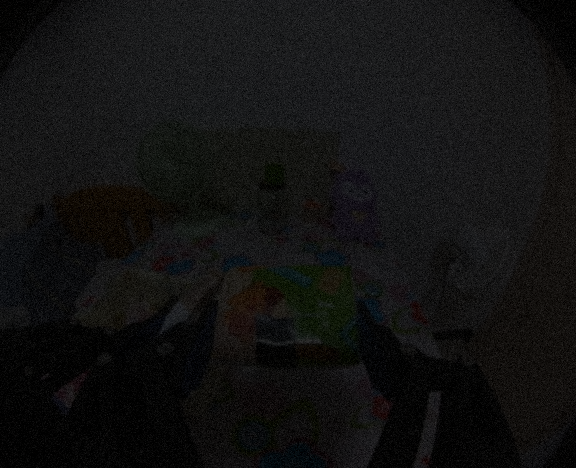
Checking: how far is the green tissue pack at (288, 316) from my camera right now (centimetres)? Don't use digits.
Ten centimetres
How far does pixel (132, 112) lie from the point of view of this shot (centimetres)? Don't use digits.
Fifty-six centimetres
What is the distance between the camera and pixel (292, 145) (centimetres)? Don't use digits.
Sixty-two centimetres
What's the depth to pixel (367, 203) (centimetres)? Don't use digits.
Fifty-seven centimetres
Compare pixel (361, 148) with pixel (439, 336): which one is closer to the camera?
Pixel (361, 148)
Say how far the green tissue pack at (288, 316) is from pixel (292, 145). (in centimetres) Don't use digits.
Sixty-two centimetres
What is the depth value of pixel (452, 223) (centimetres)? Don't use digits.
Sixty-seven centimetres
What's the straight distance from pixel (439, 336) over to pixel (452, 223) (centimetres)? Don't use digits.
Seventy-eight centimetres
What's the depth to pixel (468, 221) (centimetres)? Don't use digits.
Sixty-six centimetres
